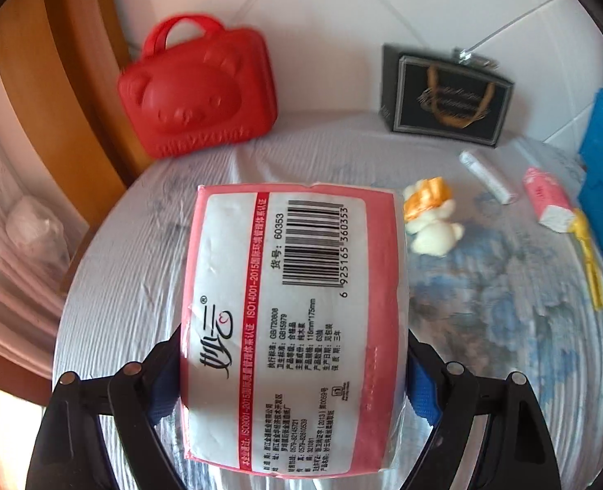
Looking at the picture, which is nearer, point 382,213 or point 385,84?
point 382,213

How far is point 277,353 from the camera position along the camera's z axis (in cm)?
7.7

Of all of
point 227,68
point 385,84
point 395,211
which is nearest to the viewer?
point 395,211

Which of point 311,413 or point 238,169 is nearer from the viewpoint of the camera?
point 311,413

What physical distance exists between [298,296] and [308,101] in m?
0.57

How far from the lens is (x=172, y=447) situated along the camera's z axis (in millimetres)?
167

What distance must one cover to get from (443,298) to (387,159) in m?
0.26

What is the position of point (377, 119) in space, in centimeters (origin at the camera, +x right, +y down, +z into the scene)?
(17.4, -28.5, 50.6)

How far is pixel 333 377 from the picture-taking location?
0.246 ft

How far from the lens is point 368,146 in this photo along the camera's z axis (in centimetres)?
43.6

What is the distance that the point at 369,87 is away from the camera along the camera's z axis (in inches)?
19.37

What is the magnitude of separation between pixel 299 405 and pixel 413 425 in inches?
7.39

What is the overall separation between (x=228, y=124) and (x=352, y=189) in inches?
15.96

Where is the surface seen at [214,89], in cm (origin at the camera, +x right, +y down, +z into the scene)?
(-14.2, -26.1, 34.6)

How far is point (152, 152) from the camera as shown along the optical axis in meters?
0.43

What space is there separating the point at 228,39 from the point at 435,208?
0.40 metres

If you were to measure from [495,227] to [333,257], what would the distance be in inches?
14.27

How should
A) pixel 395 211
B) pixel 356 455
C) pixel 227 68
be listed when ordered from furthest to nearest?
pixel 227 68 → pixel 395 211 → pixel 356 455

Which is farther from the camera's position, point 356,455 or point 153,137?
point 153,137

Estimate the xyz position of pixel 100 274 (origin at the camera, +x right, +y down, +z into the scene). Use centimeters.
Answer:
(-31.9, 4.6, 30.7)

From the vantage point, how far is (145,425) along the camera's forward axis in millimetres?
42

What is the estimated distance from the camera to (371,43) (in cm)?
40.4

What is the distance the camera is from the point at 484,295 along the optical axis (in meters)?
0.24
